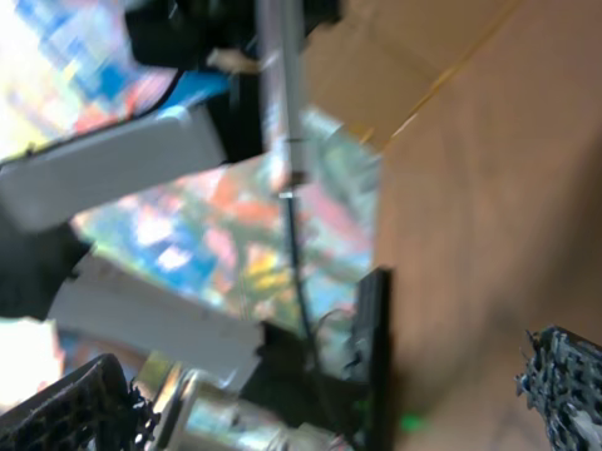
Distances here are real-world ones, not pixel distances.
Tell me how far it is between the spot at pixel (453, 209) and the spot at pixel (591, 217). Tell me briefly.
Straight line: 195 millimetres.

Tell me how far it is between the spot at pixel (480, 132) and the spot at pixel (425, 178). Tell me briefly.
Straight line: 110 millimetres.

Tell me how far it is between the spot at pixel (420, 342) and the spot at pixel (571, 203). Tell me briefly.
Straight line: 215 millimetres.

which one closer to camera, the spot at pixel (425, 178) or the spot at pixel (63, 129)? Tell me briefly.
It looks like the spot at pixel (425, 178) is nearer.

In this picture, how far from the camera is the spot at pixel (591, 217)? Tell me briefly.
Estimated at 328 millimetres.

Find the distance between the spot at pixel (480, 132) and the camera. Tell me briefly.
The depth is 538 millimetres.

